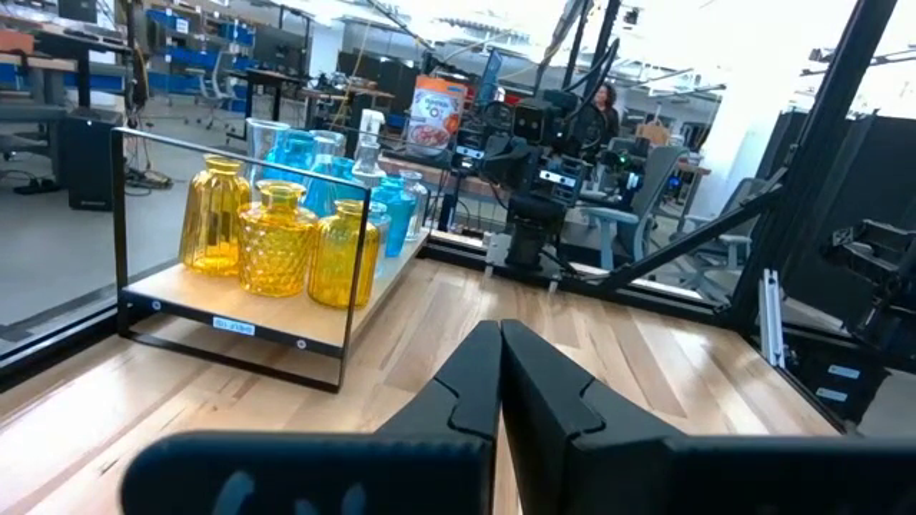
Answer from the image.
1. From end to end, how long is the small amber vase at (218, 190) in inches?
The estimated length of the small amber vase at (218, 190) is 4.4 inches.
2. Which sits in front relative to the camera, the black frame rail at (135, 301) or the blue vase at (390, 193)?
Of the black frame rail at (135, 301) and the blue vase at (390, 193), nearest the camera position is the black frame rail.
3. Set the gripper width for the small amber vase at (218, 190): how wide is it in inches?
For the small amber vase at (218, 190), the width is 2.0 inches.
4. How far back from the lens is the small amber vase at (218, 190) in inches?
The small amber vase at (218, 190) is at a depth of 17.0 inches.
